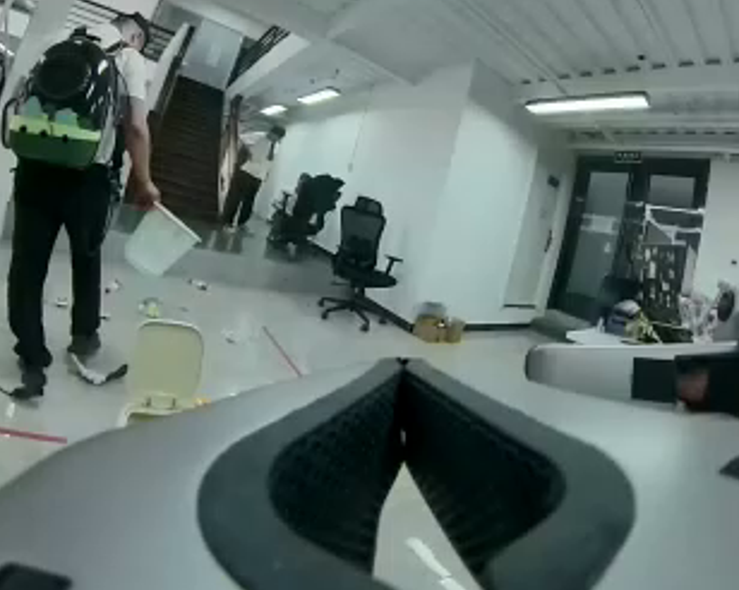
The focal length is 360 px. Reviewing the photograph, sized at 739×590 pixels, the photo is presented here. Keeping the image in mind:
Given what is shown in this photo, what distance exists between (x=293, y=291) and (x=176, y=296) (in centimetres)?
127.4

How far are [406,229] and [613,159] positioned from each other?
3.167 metres

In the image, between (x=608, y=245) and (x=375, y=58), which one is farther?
(x=608, y=245)

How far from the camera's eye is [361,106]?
444.2 centimetres

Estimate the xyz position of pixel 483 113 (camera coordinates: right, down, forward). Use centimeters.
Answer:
(115.2, -177.7, 318.0)

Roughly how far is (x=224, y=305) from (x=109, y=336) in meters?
1.077

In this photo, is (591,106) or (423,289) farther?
(423,289)

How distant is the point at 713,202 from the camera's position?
308.1 centimetres

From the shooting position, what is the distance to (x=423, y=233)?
11.105 feet

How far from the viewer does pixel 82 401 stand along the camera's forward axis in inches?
50.00

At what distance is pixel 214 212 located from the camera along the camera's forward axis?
5.175 metres

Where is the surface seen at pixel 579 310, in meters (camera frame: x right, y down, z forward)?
(2.817, 0.327, 4.557)

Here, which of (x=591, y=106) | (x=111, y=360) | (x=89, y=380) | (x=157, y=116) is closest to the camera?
(x=89, y=380)

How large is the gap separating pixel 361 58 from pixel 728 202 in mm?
4523

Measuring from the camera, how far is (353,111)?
458.7 centimetres

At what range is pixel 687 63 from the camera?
1.889m

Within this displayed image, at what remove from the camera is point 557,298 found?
4813 mm
